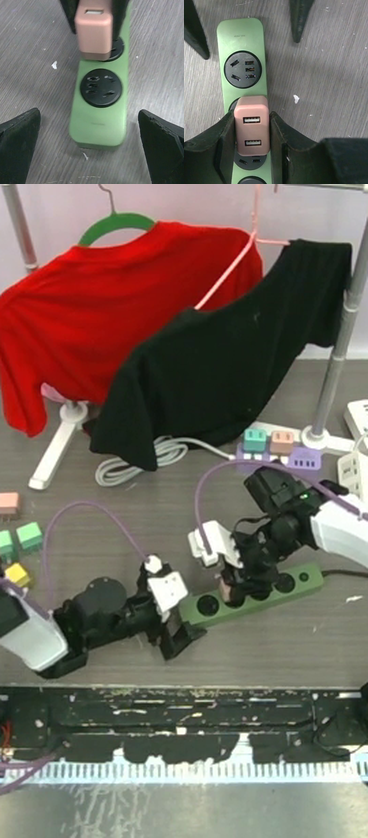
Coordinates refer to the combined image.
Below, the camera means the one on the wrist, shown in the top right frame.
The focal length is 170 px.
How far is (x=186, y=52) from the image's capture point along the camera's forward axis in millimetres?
183

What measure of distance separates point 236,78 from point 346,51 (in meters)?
0.130

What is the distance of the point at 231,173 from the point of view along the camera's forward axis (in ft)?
0.374

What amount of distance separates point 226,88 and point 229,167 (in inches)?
2.96

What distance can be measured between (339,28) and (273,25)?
0.243 feet

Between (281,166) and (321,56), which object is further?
(321,56)

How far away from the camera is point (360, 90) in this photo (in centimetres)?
20.8

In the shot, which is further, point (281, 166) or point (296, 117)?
point (296, 117)

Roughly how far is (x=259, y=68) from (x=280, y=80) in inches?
1.88

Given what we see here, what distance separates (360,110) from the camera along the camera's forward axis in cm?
21.1

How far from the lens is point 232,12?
182 mm

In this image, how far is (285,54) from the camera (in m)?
0.194

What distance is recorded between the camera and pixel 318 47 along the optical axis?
0.196 m

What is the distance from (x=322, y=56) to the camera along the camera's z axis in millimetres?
198

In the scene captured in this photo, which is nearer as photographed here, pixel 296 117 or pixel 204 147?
pixel 204 147

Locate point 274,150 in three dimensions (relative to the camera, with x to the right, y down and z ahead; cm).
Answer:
(-0.1, 3.7, 10.6)

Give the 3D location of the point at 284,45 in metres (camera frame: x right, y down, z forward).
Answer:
(0.009, -0.053, 0.193)

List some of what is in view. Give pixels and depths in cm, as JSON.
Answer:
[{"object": "green power strip", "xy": [240, 38], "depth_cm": 15.4}, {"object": "table", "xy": [344, 76], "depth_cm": 20.4}]
